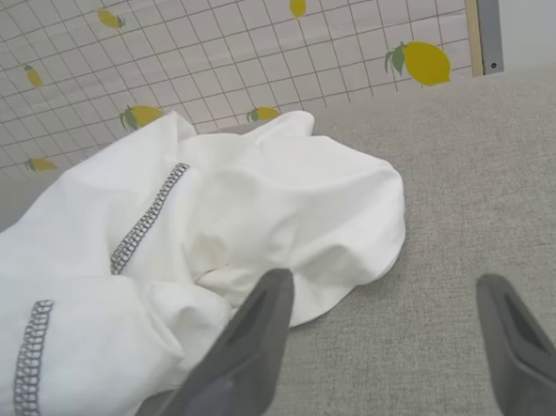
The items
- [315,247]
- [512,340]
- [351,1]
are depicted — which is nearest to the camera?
[512,340]

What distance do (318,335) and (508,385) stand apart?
0.125 metres

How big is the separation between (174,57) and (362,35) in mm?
361

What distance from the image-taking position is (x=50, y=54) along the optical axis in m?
1.012

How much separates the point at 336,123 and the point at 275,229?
18.4cm

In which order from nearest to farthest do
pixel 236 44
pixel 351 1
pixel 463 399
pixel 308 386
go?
1. pixel 463 399
2. pixel 308 386
3. pixel 351 1
4. pixel 236 44

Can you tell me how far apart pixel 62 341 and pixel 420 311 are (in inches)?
5.15

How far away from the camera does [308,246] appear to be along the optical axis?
8.09 inches

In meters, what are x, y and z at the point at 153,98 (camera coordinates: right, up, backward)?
(-0.240, 0.218, -1.010)

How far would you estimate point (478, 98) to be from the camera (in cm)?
32.7

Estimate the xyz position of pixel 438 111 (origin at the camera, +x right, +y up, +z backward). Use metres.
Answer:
(0.117, 0.071, -0.327)

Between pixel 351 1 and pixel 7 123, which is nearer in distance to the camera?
pixel 351 1

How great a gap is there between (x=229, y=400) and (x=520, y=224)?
0.177m

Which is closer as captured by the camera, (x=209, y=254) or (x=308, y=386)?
(x=308, y=386)

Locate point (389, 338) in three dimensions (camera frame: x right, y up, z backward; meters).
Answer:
(0.045, -0.053, -0.181)

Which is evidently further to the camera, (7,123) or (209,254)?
(7,123)

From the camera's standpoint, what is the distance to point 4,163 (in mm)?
1223

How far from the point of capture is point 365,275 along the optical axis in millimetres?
196

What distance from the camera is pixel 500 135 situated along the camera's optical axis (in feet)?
0.882

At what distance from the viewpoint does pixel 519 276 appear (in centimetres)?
17.9

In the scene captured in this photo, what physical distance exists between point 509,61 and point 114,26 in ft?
2.535

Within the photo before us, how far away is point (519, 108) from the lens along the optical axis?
0.958ft

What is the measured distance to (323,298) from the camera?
208mm
